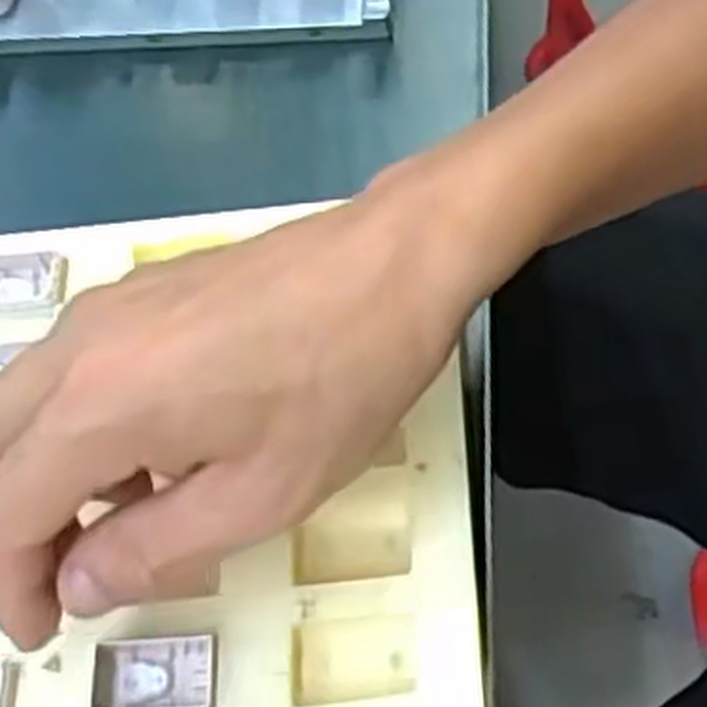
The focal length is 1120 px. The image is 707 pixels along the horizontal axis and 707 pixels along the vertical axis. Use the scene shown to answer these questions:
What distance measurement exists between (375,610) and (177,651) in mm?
55

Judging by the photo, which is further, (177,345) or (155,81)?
(155,81)

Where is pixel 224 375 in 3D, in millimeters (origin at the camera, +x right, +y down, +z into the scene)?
(-29, 4, 270)

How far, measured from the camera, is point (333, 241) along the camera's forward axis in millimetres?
285

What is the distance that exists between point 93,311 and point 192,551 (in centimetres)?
6.4

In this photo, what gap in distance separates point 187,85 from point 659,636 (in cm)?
73.9

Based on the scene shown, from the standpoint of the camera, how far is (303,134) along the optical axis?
0.455 meters

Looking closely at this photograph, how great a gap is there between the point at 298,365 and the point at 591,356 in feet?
0.874

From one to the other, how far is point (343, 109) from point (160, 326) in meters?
0.197

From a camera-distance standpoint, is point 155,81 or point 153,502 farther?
point 155,81

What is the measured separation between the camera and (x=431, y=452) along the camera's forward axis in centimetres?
34.1

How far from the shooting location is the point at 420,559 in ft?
1.087

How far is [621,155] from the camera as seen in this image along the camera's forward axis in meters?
0.294

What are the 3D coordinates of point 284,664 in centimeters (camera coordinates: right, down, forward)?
(-1.7, 8.5, 33.0)

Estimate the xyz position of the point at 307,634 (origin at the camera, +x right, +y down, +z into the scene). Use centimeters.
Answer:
(-1.1, 7.8, 33.3)

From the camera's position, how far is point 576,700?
980 mm

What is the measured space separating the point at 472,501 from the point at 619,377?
19.6 cm

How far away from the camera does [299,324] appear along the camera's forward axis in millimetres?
273

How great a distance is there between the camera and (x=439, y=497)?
0.337 meters

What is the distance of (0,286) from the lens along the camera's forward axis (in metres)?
0.397

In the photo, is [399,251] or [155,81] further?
[155,81]
